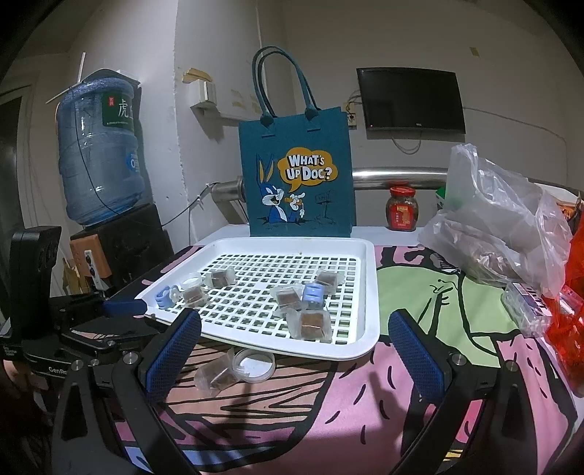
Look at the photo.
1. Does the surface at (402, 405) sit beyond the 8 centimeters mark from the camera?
Yes.
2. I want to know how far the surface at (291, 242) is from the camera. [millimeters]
Roughly 416 millimeters from the viewpoint.
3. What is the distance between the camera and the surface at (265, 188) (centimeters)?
About 54.0 centimeters.
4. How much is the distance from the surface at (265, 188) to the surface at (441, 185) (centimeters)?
Close to 46.2 centimeters.
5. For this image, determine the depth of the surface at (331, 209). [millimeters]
It's about 503 millimeters away.
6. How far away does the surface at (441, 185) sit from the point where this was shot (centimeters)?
I'd say 48.6 centimeters.
